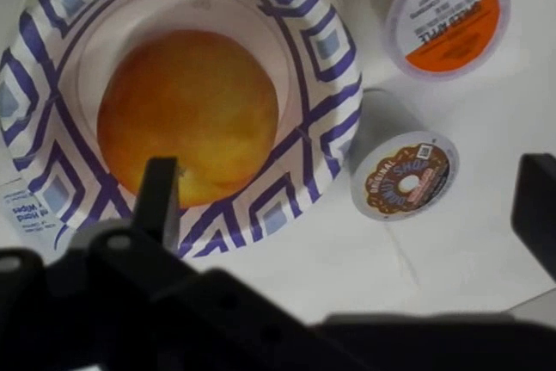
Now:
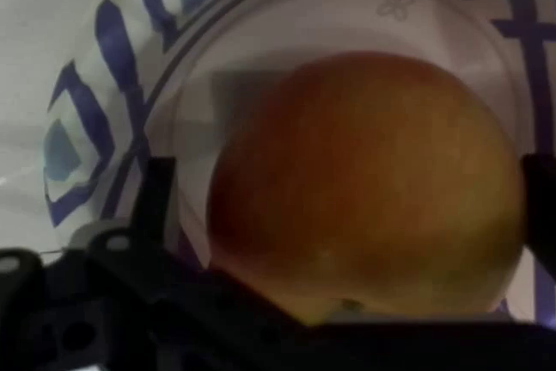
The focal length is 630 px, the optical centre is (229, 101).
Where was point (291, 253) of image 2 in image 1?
[126, 170]
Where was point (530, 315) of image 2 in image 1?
[284, 203]
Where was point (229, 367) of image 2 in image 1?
on the gripper
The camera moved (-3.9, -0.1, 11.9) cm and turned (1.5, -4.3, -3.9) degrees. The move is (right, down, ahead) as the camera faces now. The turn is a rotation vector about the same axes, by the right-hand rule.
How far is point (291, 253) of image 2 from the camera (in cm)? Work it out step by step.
Same point in image 1: (126, 170)
Lens distortion: small
Corrected for the turn = (126, 170) rotated by (-1.5, 4.3, 3.9) degrees = (169, 180)
Parallax in x = 169 - 291 = -122 px
Pixels from centre = 169 - 229 = -60 px
Depth = (focal length * move right - pixels from centre * move ahead) / parallax = (630 * (-3.9) - (-60) * 11.9) / (-122) = (-2457 - (-714)) / (-122) = -1743 / (-122) = 14.3 cm
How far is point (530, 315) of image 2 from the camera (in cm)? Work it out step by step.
Same point in image 1: (284, 203)
Lens distortion: small
Corrected for the turn = (284, 203) rotated by (-1.5, 4.3, 3.9) degrees = (325, 226)
Parallax in x = 325 - 530 = -205 px
Pixels from centre = 325 - 229 = 96 px
Depth = (focal length * move right - pixels from centre * move ahead) / parallax = (630 * (-3.9) - 96 * 11.9) / (-205) = (-2457 - 1142.4) / (-205) = -3599.4 / (-205) = 17.6 cm
